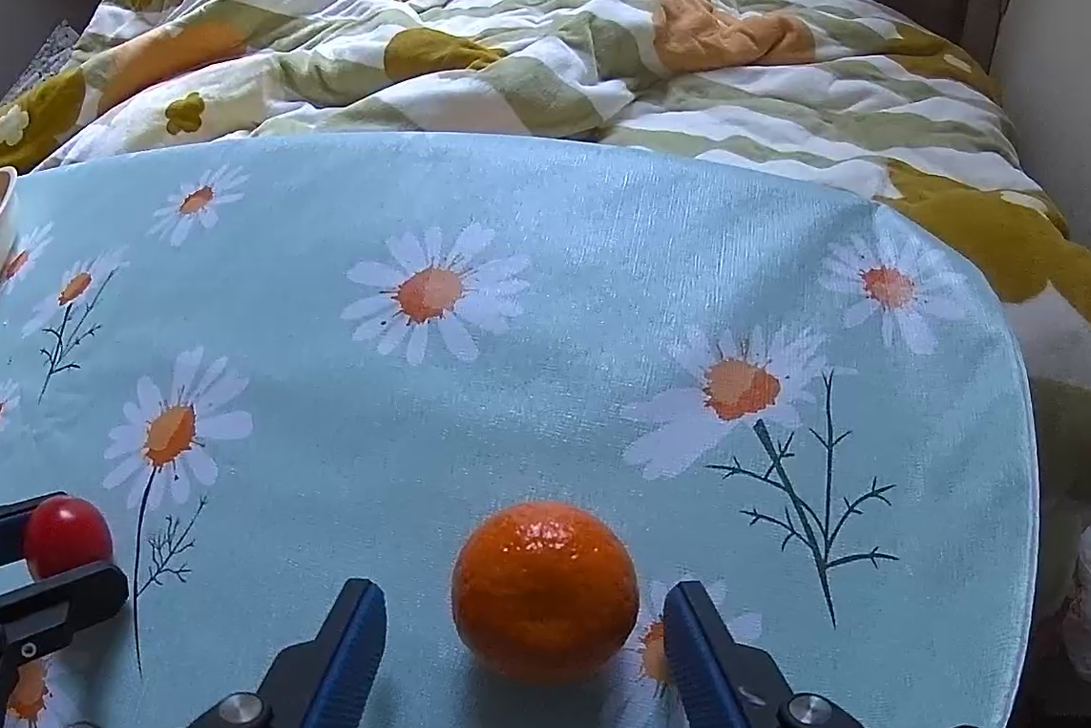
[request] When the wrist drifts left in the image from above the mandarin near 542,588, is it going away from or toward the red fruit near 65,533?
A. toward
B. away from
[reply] A. toward
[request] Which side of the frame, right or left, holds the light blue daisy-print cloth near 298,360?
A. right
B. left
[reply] B. left
